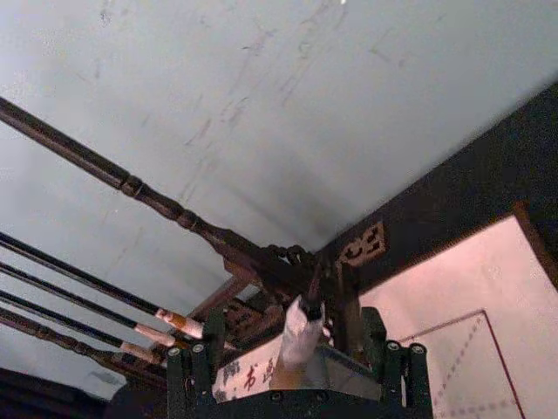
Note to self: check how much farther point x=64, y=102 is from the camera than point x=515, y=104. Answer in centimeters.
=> I'd say 4.1 centimetres.
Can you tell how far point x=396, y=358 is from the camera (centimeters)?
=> It's 13.2 centimetres away.
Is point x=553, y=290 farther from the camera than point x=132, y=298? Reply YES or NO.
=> NO
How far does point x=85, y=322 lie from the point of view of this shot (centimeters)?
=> 61.2 centimetres.
